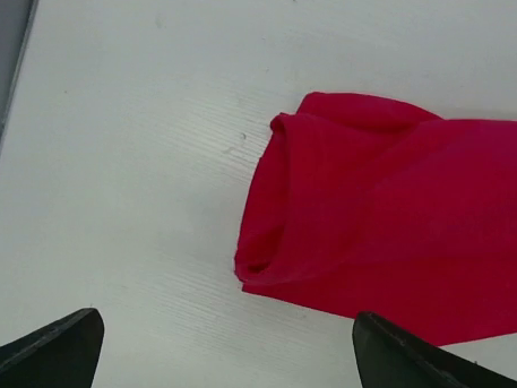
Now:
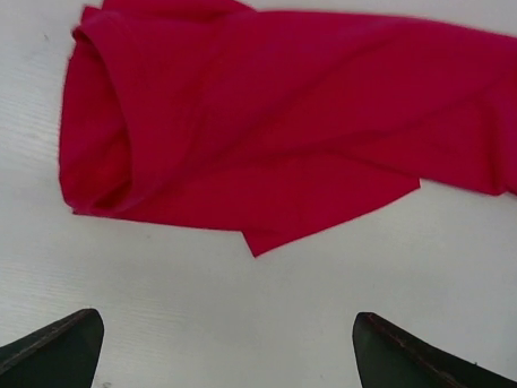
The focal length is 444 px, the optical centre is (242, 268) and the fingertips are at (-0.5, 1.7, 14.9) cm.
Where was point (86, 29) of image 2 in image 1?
[286, 124]
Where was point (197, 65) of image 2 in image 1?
[374, 167]
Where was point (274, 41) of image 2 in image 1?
[458, 149]
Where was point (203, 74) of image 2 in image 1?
[378, 175]
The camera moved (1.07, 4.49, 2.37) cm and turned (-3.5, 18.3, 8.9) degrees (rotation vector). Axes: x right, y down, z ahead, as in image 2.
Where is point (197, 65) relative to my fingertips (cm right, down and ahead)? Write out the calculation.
Same point in image 1: (374, 167)
Lens distortion: small
With the camera's turn undone = (374, 167) rotated by (3.5, -18.3, -8.9) degrees = (211, 134)
Parallax in y = 134 - 65 = 69 px
Pixels from centre = 134 - 268 = -134 px
Depth = (focal length * move down - pixels from centre * move ahead) / parallax = (444 * 4.49 - (-134) * 2.37) / 69 = (1993.56 - (-317.58)) / 69 = 2311.14 / 69 = 33.5 cm
Right of the camera ~ -3.5 cm
Down from the camera ~ -15.5 cm
From the fingertips = (right, down, depth) - fingertips = (-3.5, -15.5, 33.5) - (-0.5, 1.7, 14.9) = (-3.0, -17.2, 18.6) cm
Between the fingers? no
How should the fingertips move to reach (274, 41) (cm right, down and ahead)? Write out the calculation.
Same point in image 1: (458, 149)
Lens distortion: small
With the camera's turn undone = (458, 149) rotated by (3.5, -18.3, -8.9) degrees = (284, 112)
Parallax in y = 112 - 41 = 71 px
Pixels from centre = 112 - 268 = -156 px
Depth = (focal length * move down - pixels from centre * move ahead) / parallax = (444 * 4.49 - (-156) * 2.37) / 71 = (1993.56 - (-369.72)) / 71 = 2363.28 / 71 = 33.3 cm
Right of the camera ~ 2.4 cm
Down from the camera ~ -17.3 cm
From the fingertips = (right, down, depth) - fingertips = (2.4, -17.3, 33.3) - (-0.5, 1.7, 14.9) = (2.9, -19.0, 18.4) cm
Between the fingers? no
